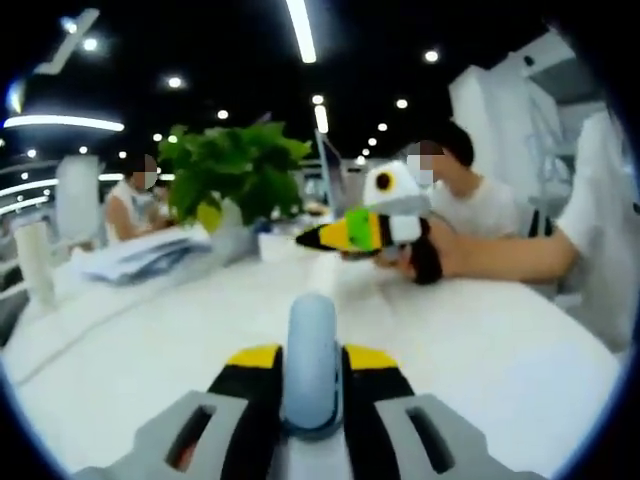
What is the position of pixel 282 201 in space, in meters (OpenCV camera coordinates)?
(-0.062, -0.080, 0.360)

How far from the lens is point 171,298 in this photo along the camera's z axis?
0.211m

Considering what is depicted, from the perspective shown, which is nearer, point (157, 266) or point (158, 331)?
point (158, 331)

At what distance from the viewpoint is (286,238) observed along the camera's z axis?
0.338m

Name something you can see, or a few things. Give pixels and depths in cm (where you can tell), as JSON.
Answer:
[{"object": "leafy green plant", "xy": [235, 175]}, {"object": "white table", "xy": [480, 340], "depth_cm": 12.2}, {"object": "white cylinder", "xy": [35, 262]}]

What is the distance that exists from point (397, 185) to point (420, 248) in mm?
76

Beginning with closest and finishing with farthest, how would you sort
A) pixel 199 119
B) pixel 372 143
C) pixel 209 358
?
pixel 209 358 → pixel 199 119 → pixel 372 143

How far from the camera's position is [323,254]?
38.9 cm

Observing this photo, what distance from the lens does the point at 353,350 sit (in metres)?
0.100

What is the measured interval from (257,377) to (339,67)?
3.661m

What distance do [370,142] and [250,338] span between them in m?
6.102

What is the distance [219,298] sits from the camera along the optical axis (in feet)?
0.719

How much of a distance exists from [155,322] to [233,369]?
14.9 cm

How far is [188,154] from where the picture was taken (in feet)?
0.909

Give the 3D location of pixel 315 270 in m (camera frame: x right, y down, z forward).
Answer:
(-0.004, 0.033, 0.309)

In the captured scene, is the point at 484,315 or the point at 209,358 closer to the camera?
the point at 209,358

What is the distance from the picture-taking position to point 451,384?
0.297 feet

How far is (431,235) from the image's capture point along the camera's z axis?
0.219 metres
